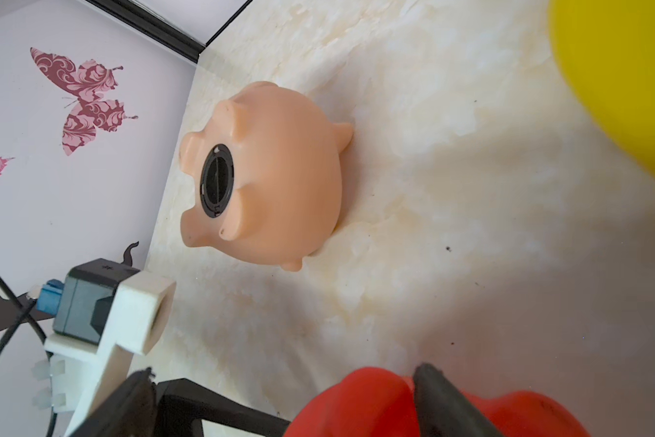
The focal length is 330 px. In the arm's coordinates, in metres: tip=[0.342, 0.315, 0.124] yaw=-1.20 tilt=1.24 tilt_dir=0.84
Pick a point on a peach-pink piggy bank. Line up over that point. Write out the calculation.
Peach-pink piggy bank: pixel (259, 161)
Spot straight below the gripper: (346, 391)
Offset right in the picture ~ -0.042 m
Offset up in the picture ~ 0.108 m
Picture right, in the arm's axes = (cos(yaw), sin(yaw)) = (cos(-1.20), sin(-1.20)) = (0.362, -0.932)
Picture up, in the arm's axes = (-sin(yaw), cos(yaw)) = (0.932, 0.362)
Move = offset right * picture right + offset up * picture up = -0.042 * (0.362, -0.932) + 0.108 * (0.932, 0.362) = (0.085, 0.078) m
Target = tip + move = (0.342, 0.315) + (0.085, 0.078) = (0.427, 0.393) m
Length of the move = sqrt(0.085**2 + 0.078**2) = 0.115 m
Already lined up (within 0.02 m)? 0.115 >= 0.02, so no
